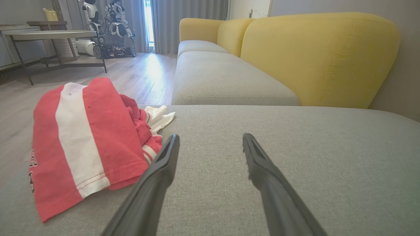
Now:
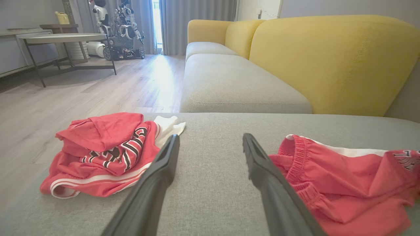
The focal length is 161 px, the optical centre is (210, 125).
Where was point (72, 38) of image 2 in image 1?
[61, 35]
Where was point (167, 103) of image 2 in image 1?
[159, 100]
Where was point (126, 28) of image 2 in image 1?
[116, 26]
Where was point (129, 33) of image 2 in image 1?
[120, 31]
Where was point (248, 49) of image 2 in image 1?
[239, 47]
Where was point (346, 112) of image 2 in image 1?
[332, 106]
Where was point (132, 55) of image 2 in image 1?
[123, 54]
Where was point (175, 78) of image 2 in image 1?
[167, 76]
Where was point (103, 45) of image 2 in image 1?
[93, 43]
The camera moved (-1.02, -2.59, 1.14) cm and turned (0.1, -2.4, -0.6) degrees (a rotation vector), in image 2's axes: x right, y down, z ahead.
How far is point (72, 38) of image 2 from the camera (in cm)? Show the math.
Same point in image 1: (61, 35)
Lens distortion: too large to triangulate
Depth by eye: about 152.8 cm
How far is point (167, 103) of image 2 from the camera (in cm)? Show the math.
Same point in image 1: (159, 100)
Lens distortion: small
Corrected for the turn = (159, 100) rotated by (-0.1, 2.4, 0.6) degrees = (167, 100)
Shift in y = 100 - 103 = -3 px, too small to triangulate
Depth by eye: about 140.5 cm
